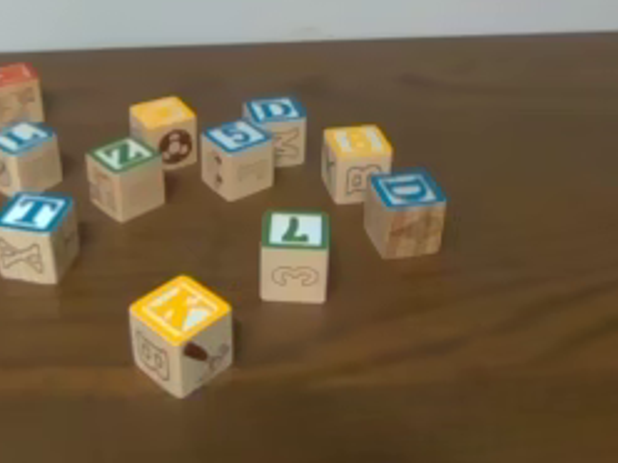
Tell me which of the block @ <178, 317> and the plain yellow-faced cube @ <355, 155> sits nearer to the lens.
the block

width check, the plain yellow-faced cube @ <355, 155> vs 16 millimeters: is it wider
yes

